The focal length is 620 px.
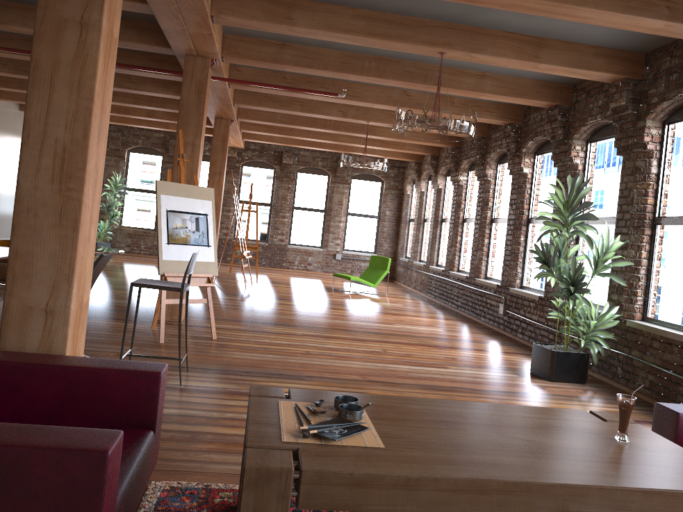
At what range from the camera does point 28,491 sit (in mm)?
1716

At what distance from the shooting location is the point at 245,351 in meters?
6.02

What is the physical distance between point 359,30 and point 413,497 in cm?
481

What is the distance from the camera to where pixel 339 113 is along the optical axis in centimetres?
1018

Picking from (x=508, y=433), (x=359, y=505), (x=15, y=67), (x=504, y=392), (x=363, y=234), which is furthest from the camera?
(x=363, y=234)

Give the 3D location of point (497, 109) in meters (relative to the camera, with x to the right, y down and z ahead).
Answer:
(2.30, -2.17, 9.01)

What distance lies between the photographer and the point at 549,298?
7.84 metres

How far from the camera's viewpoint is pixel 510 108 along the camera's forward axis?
29.6 feet

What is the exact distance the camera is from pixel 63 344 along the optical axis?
2780mm

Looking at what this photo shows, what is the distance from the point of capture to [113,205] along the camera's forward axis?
50.6 feet

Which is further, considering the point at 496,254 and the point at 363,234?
the point at 363,234

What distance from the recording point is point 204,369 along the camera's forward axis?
5.13 metres

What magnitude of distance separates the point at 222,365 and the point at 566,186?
485cm

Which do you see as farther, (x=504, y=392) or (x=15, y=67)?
(x=15, y=67)

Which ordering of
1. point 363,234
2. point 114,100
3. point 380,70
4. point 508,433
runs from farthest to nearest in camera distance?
1. point 363,234
2. point 114,100
3. point 380,70
4. point 508,433

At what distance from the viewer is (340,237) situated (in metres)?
16.7

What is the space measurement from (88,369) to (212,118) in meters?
9.51

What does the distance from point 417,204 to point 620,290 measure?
891 cm

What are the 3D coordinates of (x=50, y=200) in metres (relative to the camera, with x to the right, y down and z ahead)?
(-1.29, -0.25, 2.74)

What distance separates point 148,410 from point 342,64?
552 cm

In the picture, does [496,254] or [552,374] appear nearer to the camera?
[552,374]

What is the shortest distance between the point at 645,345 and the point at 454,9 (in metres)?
3.62

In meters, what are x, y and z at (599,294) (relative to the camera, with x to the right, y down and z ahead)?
(2.94, 0.43, 7.01)
